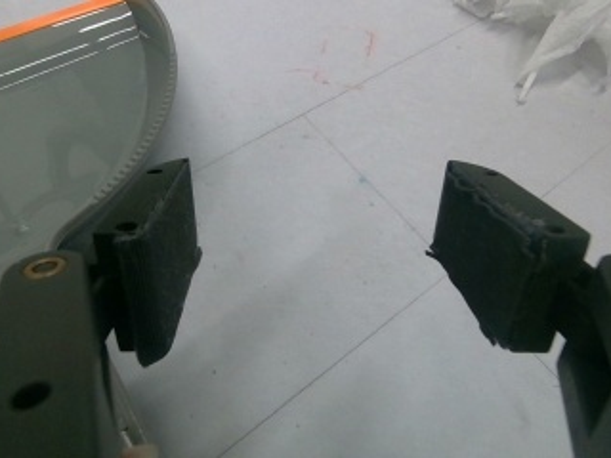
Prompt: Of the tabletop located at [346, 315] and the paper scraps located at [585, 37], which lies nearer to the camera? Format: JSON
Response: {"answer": "tabletop"}

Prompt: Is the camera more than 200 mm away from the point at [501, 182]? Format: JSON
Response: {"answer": false}

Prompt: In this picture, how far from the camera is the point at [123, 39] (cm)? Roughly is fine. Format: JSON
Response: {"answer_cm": 20}

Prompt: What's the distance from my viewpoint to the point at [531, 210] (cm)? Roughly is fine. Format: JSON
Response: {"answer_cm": 8}

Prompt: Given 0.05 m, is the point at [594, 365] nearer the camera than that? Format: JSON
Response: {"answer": false}

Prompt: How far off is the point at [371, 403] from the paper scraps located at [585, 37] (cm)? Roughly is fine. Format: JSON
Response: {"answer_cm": 22}

